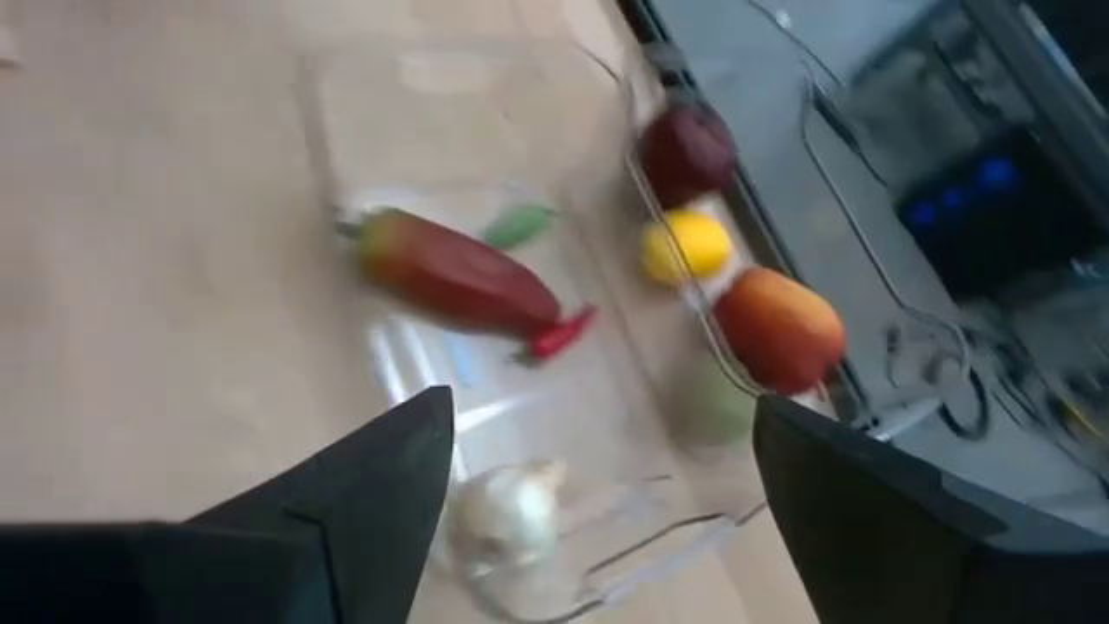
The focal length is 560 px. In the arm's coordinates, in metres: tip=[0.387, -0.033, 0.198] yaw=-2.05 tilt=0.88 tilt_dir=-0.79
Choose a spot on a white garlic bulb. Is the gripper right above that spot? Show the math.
White garlic bulb: pixel (506, 503)
Spot straight below the gripper: (433, 523)
Error right in the picture ≈ 0.028 m
Error up in the picture ≈ 0.007 m
Picture right, in the arm's axes = (cos(yaw), sin(yaw)) = (cos(-2.05), sin(-2.05)) = (-0.461, -0.887)
Picture up, in the arm's axes = (-sin(yaw), cos(yaw)) = (0.887, -0.461)
Move = error right × picture right + error up × picture up = 0.028 × (-0.461, -0.887) + 0.007 × (0.887, -0.461) = (-0.007, -0.028) m
Target = tip + move = (0.387, -0.033) + (-0.007, -0.028) = (0.380, -0.061) m
Distance to move = √((-0.007)² + (-0.028)²) = 0.029 m
Lined up (within 0.02 m)? 0.029 ≥ 0.02, so no
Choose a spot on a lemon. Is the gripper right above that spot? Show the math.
Lemon: pixel (702, 236)
Spot straight below the gripper: (433, 523)
Error right in the picture ≈ 0.153 m
Error up in the picture ≈ 0.184 m
Picture right, in the arm's axes = (cos(yaw), sin(yaw)) = (cos(-2.05), sin(-2.05)) = (-0.461, -0.887)
Picture up, in the arm's axes = (-sin(yaw), cos(yaw)) = (0.887, -0.461)
Move = error right × picture right + error up × picture up = 0.153 × (-0.461, -0.887) + 0.184 × (0.887, -0.461) = (0.093, -0.221) m
Target = tip + move = (0.387, -0.033) + (0.093, -0.221) = (0.480, -0.254) m
Distance to move = √(0.093² + (-0.221)²) = 0.240 m
Lined up (within 0.02 m)? 0.240 ≥ 0.02, so no
